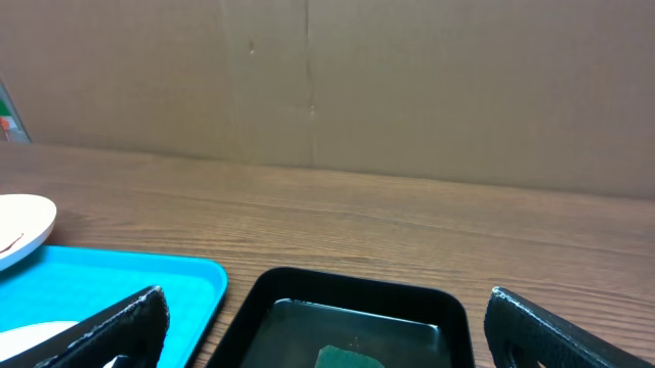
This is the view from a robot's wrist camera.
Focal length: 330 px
axial distance tip to the black tray near 310,310: 7.0 in
the black tray near 310,310 left/right of gripper: Left
Up/down (gripper camera) from the gripper's centerline to the black tray near 310,310: Down
